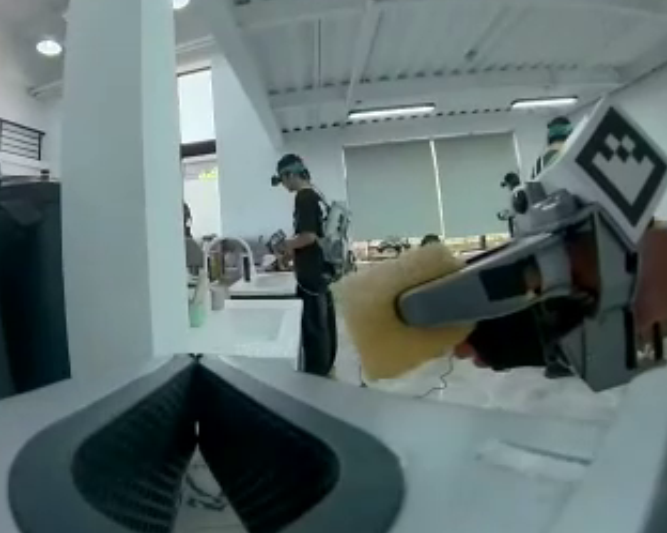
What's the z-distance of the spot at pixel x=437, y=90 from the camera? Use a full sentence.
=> The spot at pixel x=437, y=90 has a depth from the camera of 13.5 feet.
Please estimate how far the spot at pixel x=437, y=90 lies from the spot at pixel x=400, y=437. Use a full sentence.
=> In the real scene, the spot at pixel x=437, y=90 and the spot at pixel x=400, y=437 are separated by 16.0 feet, point to point.
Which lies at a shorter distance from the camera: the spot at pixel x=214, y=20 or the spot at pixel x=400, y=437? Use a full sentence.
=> Between the spot at pixel x=400, y=437 and the spot at pixel x=214, y=20, the nearer to the camera turns out to be the spot at pixel x=400, y=437.
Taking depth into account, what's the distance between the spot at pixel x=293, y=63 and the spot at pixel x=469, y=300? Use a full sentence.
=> Measured point to point, the spot at pixel x=293, y=63 and the spot at pixel x=469, y=300 are 12.2 feet apart.
